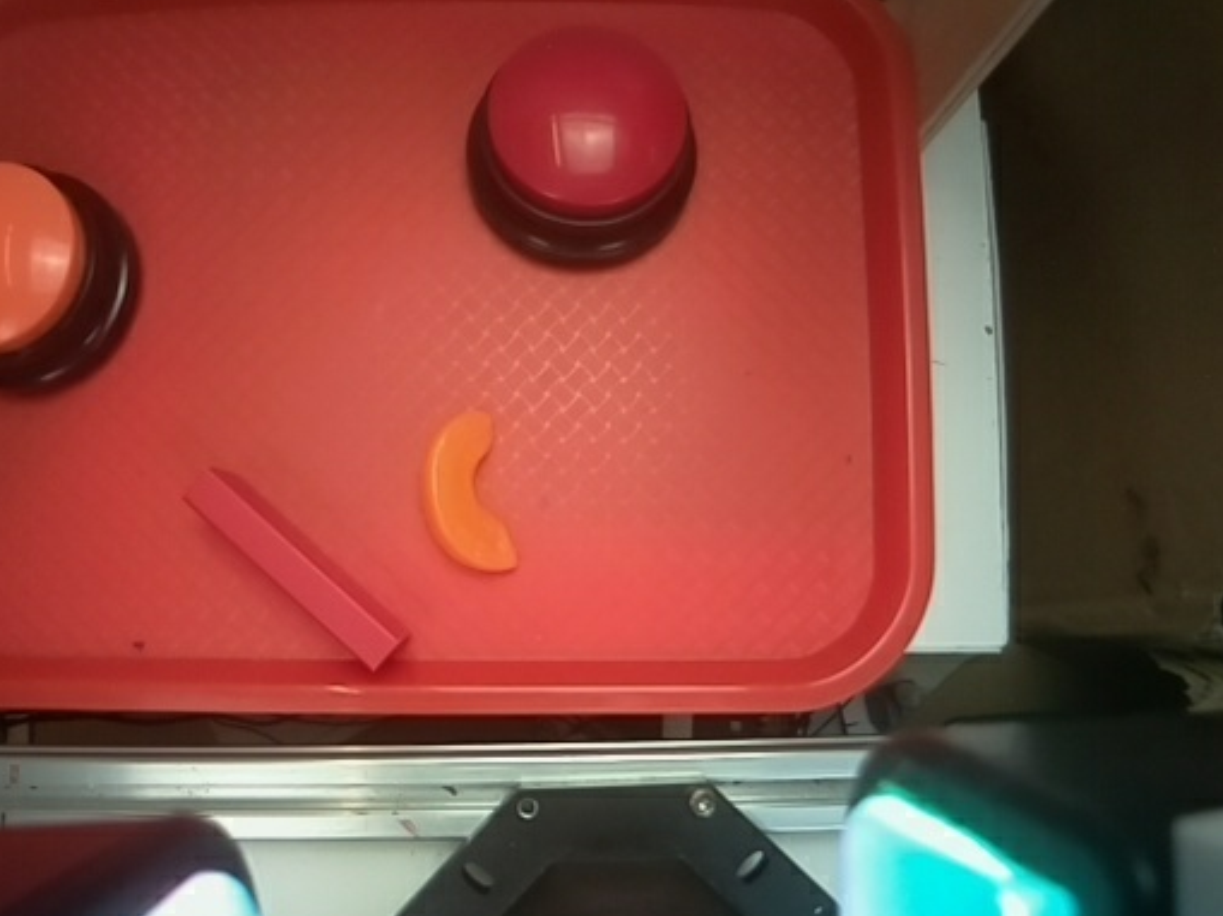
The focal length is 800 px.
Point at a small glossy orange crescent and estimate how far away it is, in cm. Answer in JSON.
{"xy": [469, 491], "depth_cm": 29.0}
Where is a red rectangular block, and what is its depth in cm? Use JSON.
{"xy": [294, 568], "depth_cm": 27.1}
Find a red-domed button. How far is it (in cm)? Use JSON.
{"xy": [580, 138], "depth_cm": 27.3}
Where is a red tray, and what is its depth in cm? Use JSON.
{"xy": [837, 349], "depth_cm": 30.7}
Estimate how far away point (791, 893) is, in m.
0.259
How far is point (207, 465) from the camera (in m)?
0.296
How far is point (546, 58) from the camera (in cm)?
27.2
